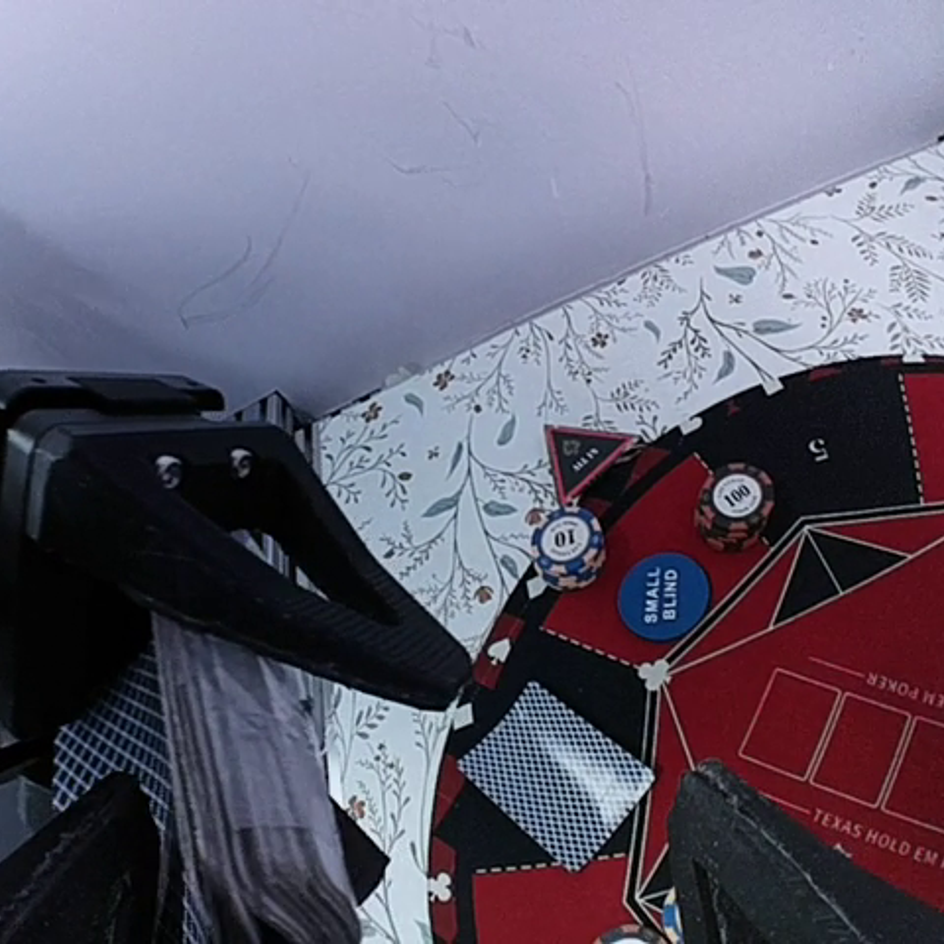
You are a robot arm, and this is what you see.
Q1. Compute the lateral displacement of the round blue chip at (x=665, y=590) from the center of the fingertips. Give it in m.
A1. Right by 0.134 m

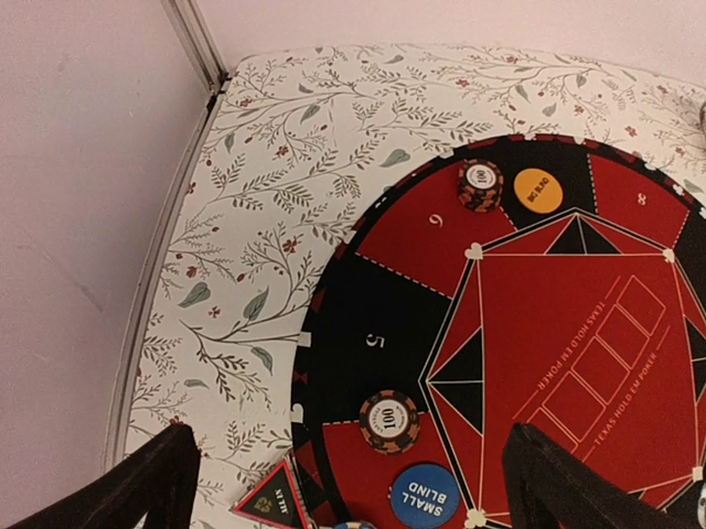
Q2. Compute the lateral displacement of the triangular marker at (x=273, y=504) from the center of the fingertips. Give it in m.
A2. Left by 0.055 m

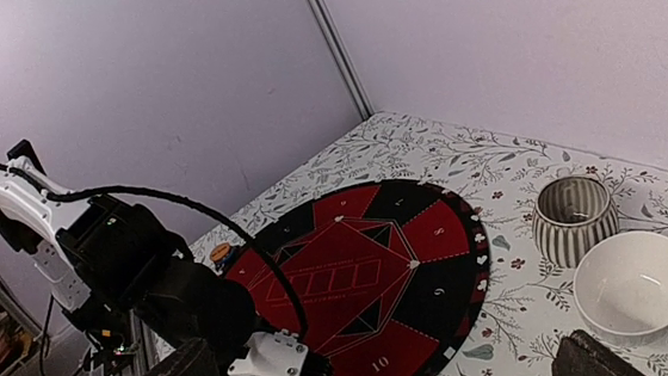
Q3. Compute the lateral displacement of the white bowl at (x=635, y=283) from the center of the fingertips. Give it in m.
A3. Right by 0.247 m

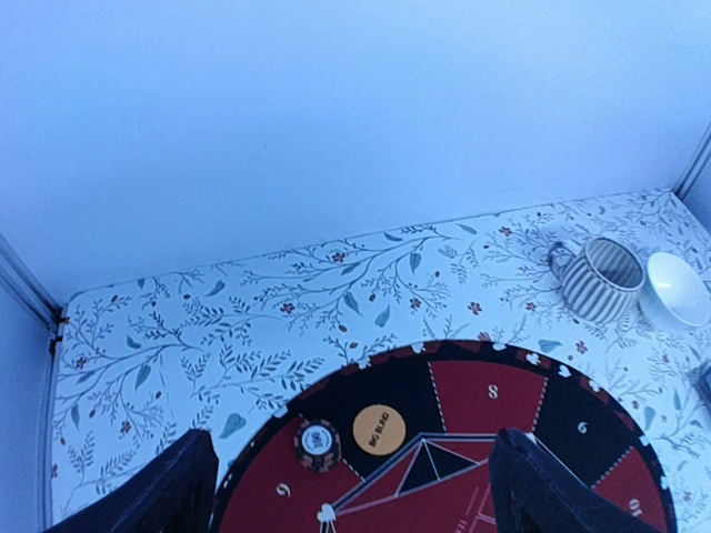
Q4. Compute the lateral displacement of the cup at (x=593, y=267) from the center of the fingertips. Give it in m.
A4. Right by 0.265 m

